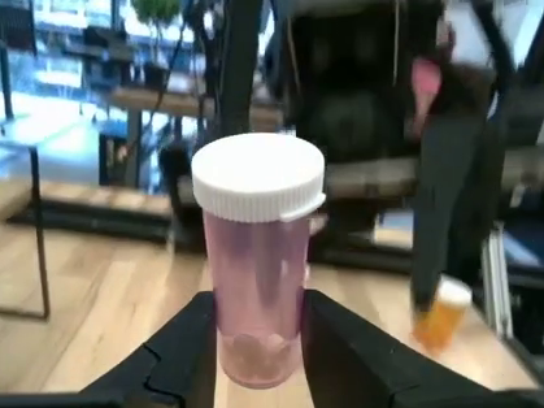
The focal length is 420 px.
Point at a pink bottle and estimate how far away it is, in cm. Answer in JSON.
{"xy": [257, 169], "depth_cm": 8.2}
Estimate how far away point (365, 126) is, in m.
0.189
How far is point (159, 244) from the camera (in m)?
0.609
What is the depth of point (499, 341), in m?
0.494
